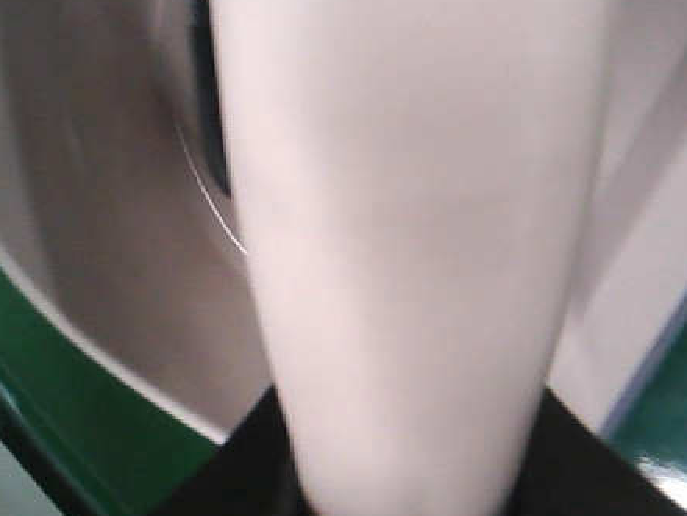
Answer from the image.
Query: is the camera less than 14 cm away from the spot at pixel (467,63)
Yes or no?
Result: Yes
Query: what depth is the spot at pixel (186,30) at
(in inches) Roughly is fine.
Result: I'd estimate 7 in.
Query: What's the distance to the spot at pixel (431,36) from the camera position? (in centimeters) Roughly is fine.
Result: It's roughly 7 cm from the lens.
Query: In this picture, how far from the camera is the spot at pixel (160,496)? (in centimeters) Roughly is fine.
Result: It's roughly 25 cm from the lens.
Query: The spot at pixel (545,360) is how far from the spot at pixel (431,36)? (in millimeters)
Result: Around 40 mm, point to point.
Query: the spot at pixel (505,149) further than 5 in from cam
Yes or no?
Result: No
